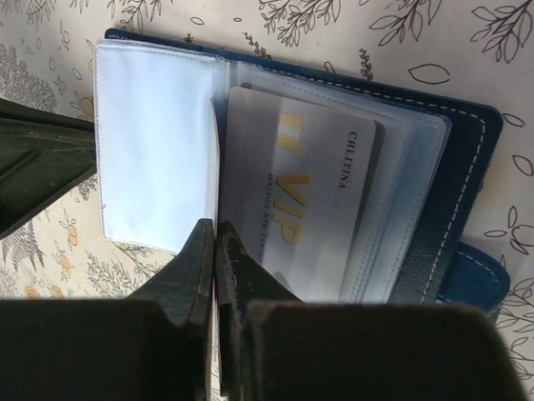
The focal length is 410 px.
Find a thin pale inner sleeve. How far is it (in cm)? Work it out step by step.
Pixel: (154, 155)
Edge pixels: (148, 246), (161, 45)
Size in pixels = sqrt((161 - 148)^2 + (246 - 45)^2) = 201 px
Physical size ≈ 9.2 cm
Depth = focal length * physical size / size in pixels = 410 * 9.2 / 201 = 18.8 cm
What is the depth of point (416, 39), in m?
0.113
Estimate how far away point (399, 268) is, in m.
0.133
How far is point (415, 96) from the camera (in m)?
0.117
